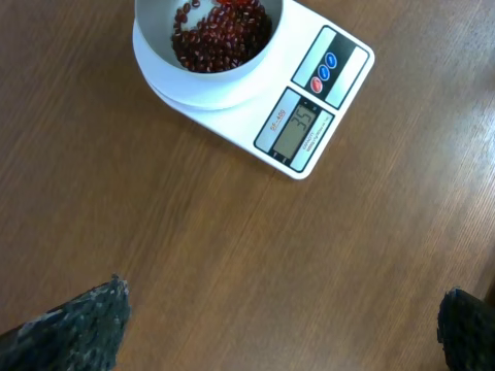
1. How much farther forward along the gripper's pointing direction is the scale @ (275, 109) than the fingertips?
0.254 m
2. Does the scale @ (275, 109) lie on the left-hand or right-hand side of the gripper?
left
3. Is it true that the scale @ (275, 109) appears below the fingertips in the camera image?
no
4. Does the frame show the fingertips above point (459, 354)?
yes
